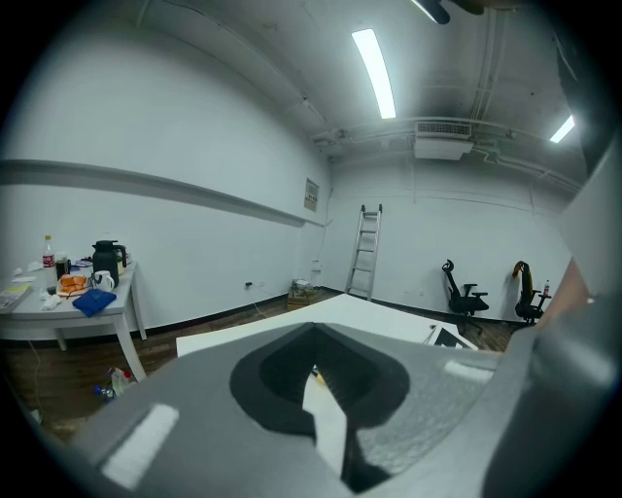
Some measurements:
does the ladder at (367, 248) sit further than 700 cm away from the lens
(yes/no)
no

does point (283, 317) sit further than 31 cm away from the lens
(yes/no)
yes

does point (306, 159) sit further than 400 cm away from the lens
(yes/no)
no

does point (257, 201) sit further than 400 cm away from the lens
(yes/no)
no

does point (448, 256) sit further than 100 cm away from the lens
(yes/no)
yes

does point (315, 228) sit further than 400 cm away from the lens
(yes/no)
no

